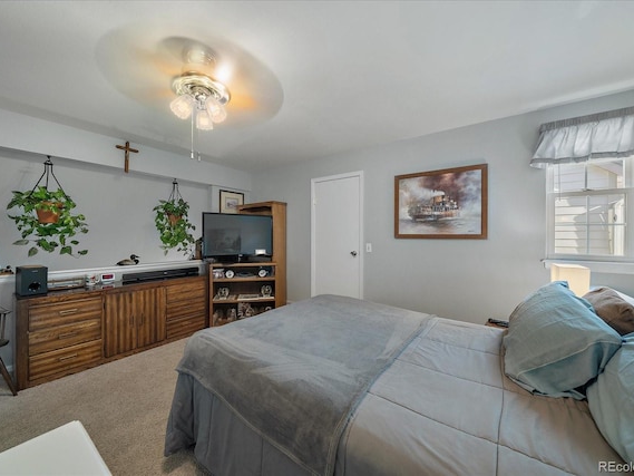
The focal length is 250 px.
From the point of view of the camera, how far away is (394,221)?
9.74 feet

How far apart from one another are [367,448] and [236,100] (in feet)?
7.49

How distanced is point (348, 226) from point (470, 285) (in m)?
1.51

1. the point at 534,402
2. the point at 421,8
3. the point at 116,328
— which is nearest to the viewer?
the point at 534,402

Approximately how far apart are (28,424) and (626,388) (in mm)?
3057

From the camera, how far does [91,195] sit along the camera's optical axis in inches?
114

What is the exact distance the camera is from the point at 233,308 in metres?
3.71

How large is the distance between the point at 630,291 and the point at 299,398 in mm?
2565

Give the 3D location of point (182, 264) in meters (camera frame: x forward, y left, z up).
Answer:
(3.42, 1.82, -0.36)

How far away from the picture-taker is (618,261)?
76.6 inches

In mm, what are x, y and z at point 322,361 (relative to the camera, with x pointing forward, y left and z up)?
(1191, -27, -580)

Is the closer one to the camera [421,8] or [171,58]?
[421,8]

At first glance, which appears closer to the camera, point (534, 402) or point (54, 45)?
point (534, 402)

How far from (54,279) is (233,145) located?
90.0 inches

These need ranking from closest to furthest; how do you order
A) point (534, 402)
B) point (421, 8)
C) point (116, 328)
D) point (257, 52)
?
1. point (534, 402)
2. point (421, 8)
3. point (257, 52)
4. point (116, 328)

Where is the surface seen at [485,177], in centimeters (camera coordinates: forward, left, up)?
(243, -160, 57)

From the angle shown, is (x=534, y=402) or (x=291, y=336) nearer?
(x=534, y=402)

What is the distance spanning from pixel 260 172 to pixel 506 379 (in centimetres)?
401

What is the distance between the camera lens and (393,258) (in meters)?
3.00

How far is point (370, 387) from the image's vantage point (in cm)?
101

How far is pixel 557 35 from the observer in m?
1.41

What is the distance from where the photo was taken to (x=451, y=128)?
8.56 feet

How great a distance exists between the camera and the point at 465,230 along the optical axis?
2.54 meters
